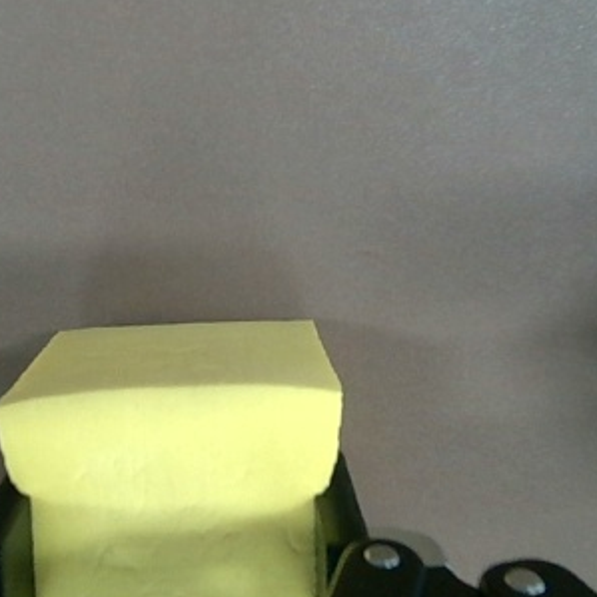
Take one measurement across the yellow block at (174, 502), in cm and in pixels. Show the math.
Physical span ≈ 4.9 cm
Endpoints: (32, 502), (312, 502)
Apparent span = 312 - 32 = 280 px
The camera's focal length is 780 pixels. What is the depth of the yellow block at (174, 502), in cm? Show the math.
Distance = focal length × physical span / apparent span = 780 × 4.9 / 280 = 13.7 cm
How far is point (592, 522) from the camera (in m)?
0.197
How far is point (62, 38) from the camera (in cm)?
19.3
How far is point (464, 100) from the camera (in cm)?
19.0
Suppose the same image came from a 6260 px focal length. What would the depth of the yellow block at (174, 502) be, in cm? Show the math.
Distance = focal length × physical span / apparent span = 6260 × 4.9 / 280 = 109.6 cm
